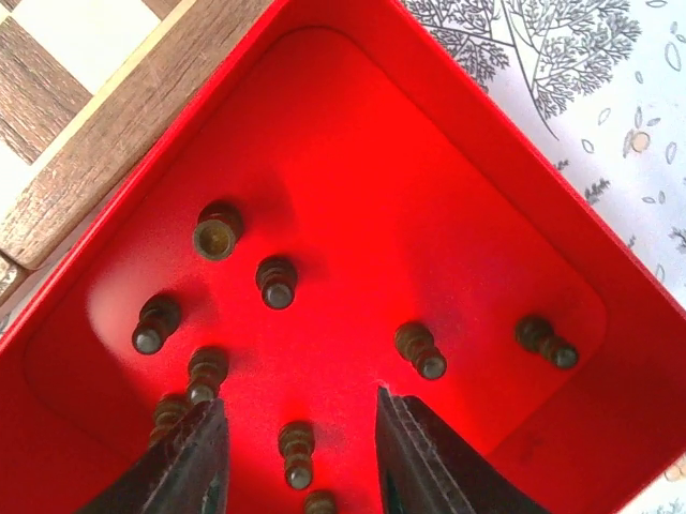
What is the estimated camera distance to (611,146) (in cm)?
19.0

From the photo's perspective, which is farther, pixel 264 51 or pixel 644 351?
pixel 644 351

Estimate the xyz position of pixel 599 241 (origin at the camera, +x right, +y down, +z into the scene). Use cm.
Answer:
(7.3, -0.4, 13.8)

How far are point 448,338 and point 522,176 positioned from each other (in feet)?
0.26

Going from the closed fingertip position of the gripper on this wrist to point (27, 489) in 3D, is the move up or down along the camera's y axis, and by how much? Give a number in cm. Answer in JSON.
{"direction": "down", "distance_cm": 4.3}

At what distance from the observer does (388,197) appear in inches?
6.97

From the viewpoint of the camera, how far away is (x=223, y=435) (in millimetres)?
89

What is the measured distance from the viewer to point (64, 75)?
0.13m

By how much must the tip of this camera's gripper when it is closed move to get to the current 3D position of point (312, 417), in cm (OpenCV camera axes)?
(-0.7, 3.4, 10.1)

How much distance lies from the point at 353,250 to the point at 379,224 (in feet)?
0.05

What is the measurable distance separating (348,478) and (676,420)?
12.5 cm

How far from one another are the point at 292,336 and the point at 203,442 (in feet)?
0.37

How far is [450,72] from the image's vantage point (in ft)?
0.38

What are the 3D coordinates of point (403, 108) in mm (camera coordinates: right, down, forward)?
(22, -54, 170)

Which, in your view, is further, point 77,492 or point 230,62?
point 77,492

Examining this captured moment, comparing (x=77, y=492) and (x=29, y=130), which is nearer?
(x=29, y=130)

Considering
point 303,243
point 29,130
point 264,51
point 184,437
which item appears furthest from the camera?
point 303,243

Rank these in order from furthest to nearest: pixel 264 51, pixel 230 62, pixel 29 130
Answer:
pixel 264 51 → pixel 29 130 → pixel 230 62

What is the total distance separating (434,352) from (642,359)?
8.2 centimetres

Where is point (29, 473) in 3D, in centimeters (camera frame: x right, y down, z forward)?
(-10.8, 7.5, 14.7)

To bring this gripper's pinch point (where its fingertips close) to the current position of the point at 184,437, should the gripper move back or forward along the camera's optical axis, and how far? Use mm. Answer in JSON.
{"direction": "back", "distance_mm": 23}

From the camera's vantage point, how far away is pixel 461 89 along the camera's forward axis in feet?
0.39

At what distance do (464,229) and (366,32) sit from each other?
0.08 meters

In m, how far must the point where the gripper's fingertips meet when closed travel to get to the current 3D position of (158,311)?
0.09

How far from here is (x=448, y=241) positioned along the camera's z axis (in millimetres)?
185

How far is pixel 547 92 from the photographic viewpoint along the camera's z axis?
180 mm

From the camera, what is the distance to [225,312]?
177 mm
